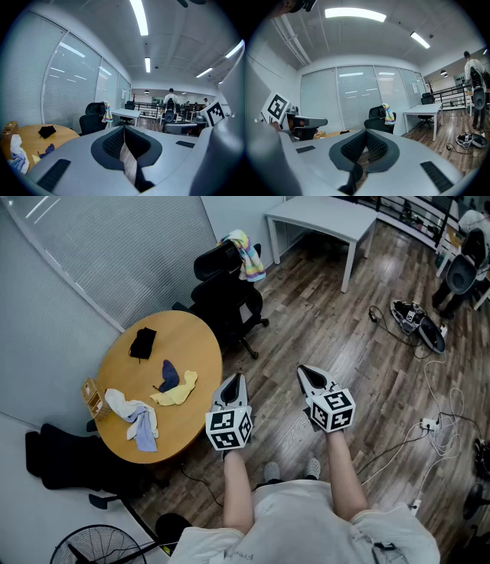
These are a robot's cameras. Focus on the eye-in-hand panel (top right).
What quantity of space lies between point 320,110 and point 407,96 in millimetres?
2584

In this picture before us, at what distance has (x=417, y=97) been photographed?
196.3cm

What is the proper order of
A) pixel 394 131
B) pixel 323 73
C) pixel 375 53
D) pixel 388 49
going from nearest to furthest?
pixel 323 73
pixel 394 131
pixel 375 53
pixel 388 49

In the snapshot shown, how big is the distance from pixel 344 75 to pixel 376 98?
3.324 ft

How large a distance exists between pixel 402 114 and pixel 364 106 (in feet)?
3.951

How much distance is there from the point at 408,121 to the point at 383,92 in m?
1.334

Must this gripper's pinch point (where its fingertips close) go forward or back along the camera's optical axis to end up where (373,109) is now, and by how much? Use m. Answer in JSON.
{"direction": "forward", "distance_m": 0.700}

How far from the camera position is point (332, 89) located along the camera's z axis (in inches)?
48.82

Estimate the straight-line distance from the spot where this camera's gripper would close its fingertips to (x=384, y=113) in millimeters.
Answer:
669

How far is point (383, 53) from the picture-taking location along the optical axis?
1.821 metres

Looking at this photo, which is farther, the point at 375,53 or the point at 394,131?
the point at 375,53

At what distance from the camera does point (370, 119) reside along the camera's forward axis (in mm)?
753

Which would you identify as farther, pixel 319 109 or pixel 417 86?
pixel 417 86

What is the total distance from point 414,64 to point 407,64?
789 mm

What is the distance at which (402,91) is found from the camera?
1750 millimetres

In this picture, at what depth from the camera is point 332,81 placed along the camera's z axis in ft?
4.143

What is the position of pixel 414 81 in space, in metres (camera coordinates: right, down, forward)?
(2.042, -0.819, 2.059)

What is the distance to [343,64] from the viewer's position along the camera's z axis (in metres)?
1.378

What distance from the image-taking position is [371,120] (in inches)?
29.66

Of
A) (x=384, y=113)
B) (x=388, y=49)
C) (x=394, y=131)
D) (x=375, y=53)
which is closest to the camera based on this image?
(x=384, y=113)

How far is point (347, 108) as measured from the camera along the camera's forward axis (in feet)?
4.170

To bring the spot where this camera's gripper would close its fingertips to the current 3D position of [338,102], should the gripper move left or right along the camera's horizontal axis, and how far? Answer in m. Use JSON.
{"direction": "left", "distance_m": 0.654}

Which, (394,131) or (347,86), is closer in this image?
(347,86)

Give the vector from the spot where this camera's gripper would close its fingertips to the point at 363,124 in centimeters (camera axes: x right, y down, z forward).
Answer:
(-9.9, 52.7, 119.8)

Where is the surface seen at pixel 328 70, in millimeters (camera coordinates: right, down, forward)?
(-1013, -755, 1266)

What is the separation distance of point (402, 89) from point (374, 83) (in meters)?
1.012

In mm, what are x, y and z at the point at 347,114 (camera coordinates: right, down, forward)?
(-458, 323, 1255)
